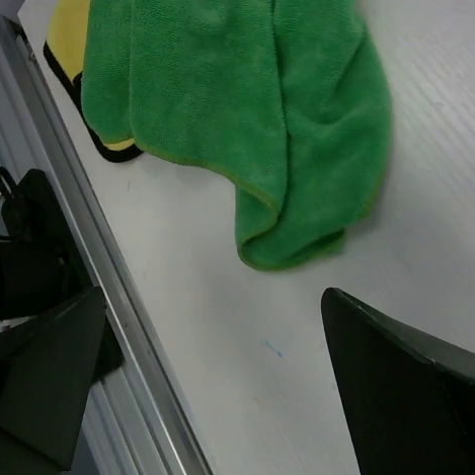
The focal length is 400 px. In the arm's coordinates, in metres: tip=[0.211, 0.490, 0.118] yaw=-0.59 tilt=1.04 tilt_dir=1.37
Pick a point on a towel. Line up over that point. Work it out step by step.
Towel: pixel (63, 50)
Going straight down, the gripper lands at: (307, 286)
Gap right in the image ≈ -0.193 m
Gap up in the image ≈ 0.187 m
Image right, in the arm's axes = (cos(yaw), sin(yaw)) = (cos(-0.59), sin(-0.59)) = (0.831, -0.556)
Image up, in the arm's axes = (-sin(yaw), cos(yaw)) = (0.556, 0.831)
Move = gap right × image right + gap up × image up = -0.193 × (0.831, -0.556) + 0.187 × (0.556, 0.831) = (-0.056, 0.263) m
New position = tip + move = (0.211, 0.490) + (-0.056, 0.263) = (0.155, 0.753) m
Distance to move = √((-0.056)² + 0.263²) = 0.269 m
Already lined up (within 0.02 m)? 0.269 ≥ 0.02, so no
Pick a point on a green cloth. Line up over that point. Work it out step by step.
Green cloth: pixel (263, 93)
Going straight down, the gripper lands at: (307, 286)
Gap right in the image ≈ -0.016 m
Gap up in the image ≈ 0.111 m
Image right, in the arm's axes = (cos(yaw), sin(yaw)) = (cos(-0.59), sin(-0.59)) = (0.831, -0.556)
Image up, in the arm's axes = (-sin(yaw), cos(yaw)) = (0.556, 0.831)
Move = gap right × image right + gap up × image up = -0.016 × (0.831, -0.556) + 0.111 × (0.556, 0.831) = (0.048, 0.101) m
New position = tip + move = (0.211, 0.490) + (0.048, 0.101) = (0.259, 0.591) m
Distance to move = √(0.048² + 0.101²) = 0.112 m
Already lined up (within 0.02 m)? 0.112 ≥ 0.02, so no
